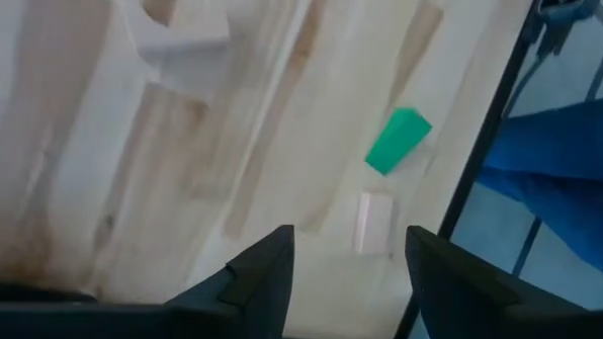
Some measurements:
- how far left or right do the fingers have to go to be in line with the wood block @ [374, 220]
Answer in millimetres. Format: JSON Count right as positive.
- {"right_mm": 40}
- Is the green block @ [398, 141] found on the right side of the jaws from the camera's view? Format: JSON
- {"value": true}
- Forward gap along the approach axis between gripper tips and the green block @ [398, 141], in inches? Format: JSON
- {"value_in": 8.5}
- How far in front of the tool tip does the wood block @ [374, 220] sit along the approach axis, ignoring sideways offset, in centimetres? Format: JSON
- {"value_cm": 21.5}
